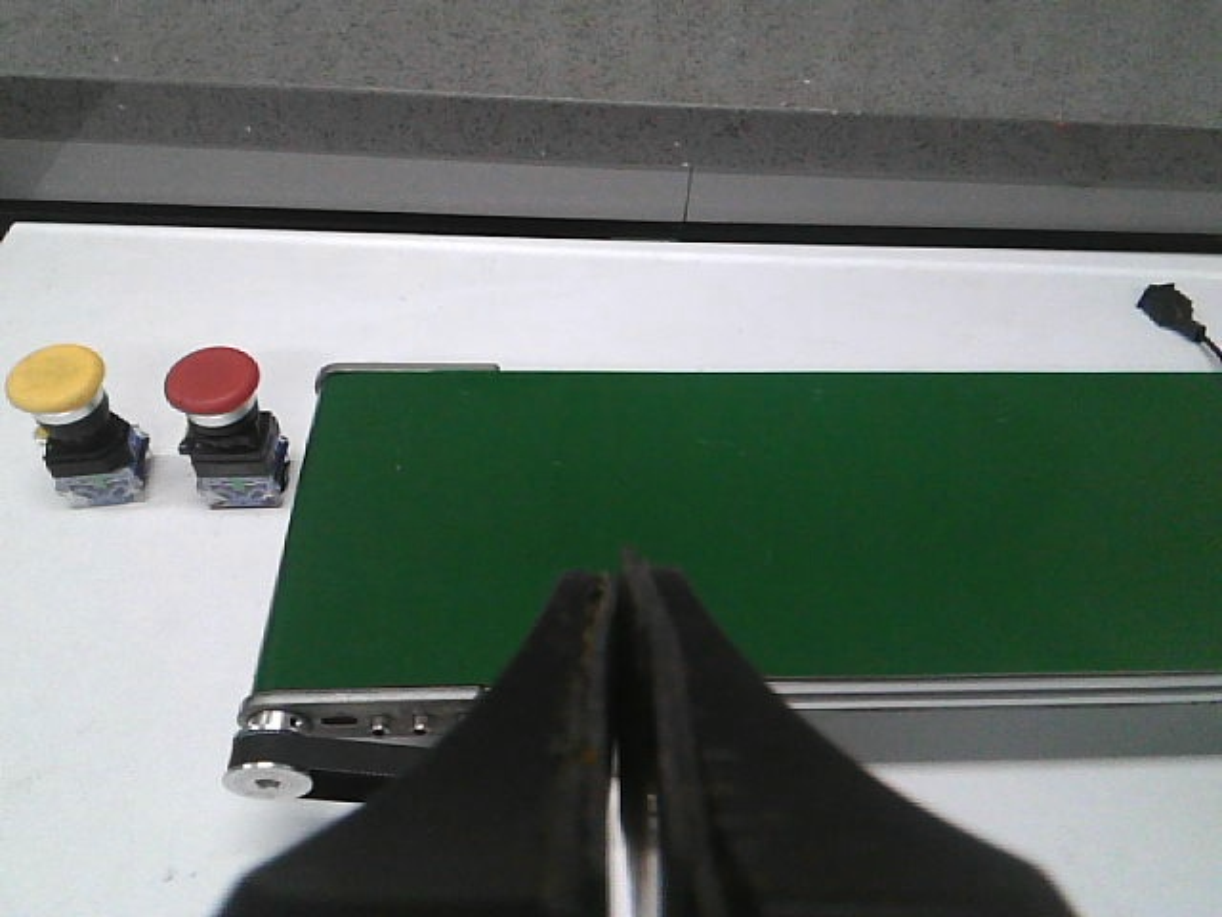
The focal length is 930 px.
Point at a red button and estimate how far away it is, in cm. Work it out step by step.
Pixel: (214, 381)
Edges: (167, 380), (258, 380)
Apparent size = 258 - 167 = 91 px
Real size ≈ 3.7 cm
Depth = focal length · real size / apparent size = 930 · 3.7 / 91 = 37.8 cm
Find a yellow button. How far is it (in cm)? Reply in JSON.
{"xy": [58, 381], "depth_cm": 39.3}
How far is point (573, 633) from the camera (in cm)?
10.0
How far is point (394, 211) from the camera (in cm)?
58.8
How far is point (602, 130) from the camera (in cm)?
54.0
